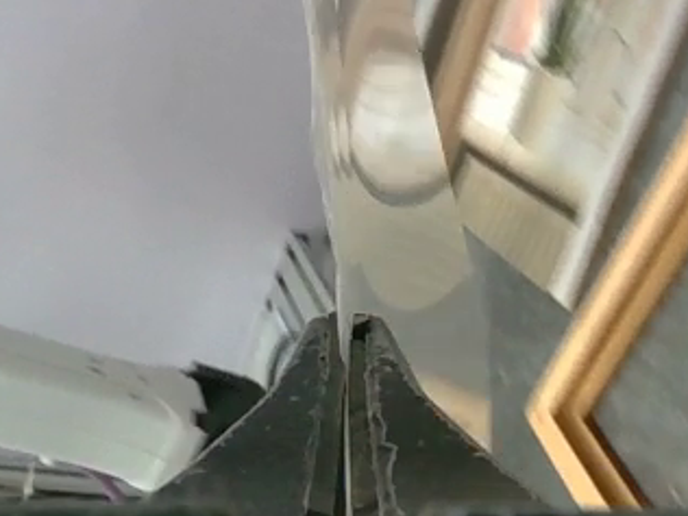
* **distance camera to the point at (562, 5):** 21.2 in
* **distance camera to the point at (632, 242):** 17.2 in
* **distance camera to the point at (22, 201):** 32.0 in
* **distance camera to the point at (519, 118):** 22.0 in
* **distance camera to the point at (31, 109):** 30.6 in
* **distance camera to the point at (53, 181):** 32.0 in
